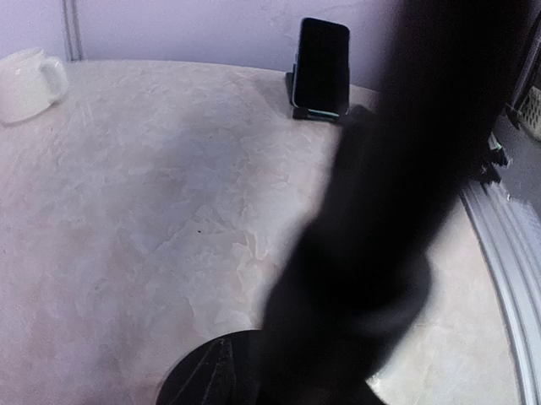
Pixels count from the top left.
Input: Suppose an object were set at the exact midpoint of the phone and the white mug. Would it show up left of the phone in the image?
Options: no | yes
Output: yes
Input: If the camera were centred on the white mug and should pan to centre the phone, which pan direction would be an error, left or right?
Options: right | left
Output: left
